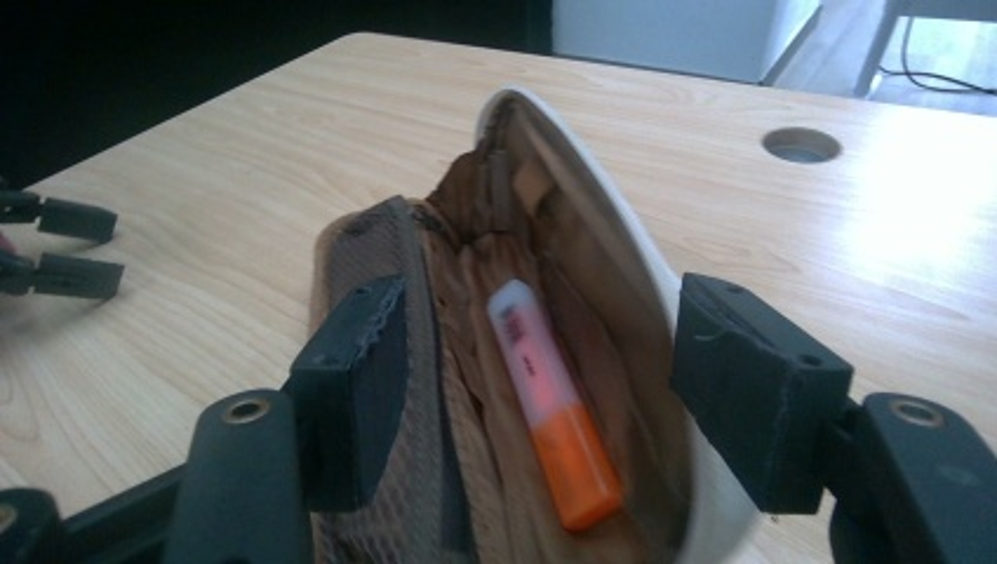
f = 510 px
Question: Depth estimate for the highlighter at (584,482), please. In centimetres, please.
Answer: It's 18.0 cm away.

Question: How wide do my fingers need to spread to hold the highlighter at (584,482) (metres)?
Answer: 0.022 m

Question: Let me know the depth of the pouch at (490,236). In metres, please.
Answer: Depth: 0.298 m.

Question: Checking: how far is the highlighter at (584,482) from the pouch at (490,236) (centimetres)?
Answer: It comes to 15.7 cm.

